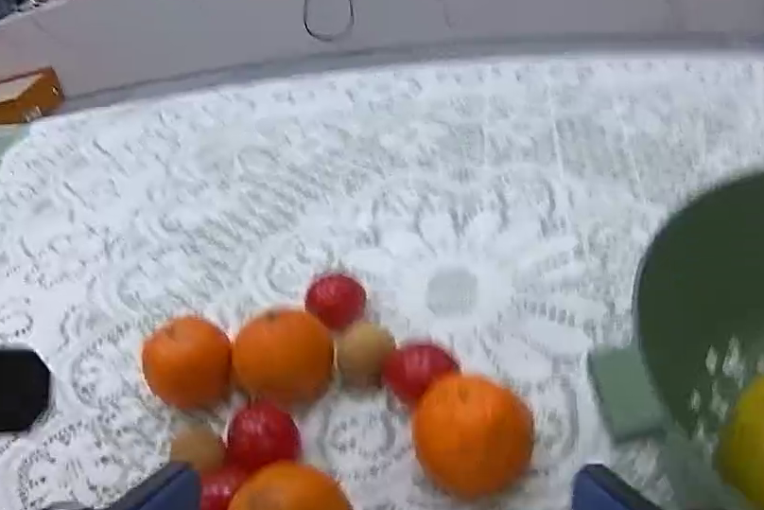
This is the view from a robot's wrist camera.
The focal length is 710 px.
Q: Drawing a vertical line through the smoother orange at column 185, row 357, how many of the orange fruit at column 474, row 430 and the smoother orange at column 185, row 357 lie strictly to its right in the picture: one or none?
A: one
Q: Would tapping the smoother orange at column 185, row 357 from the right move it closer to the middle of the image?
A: no
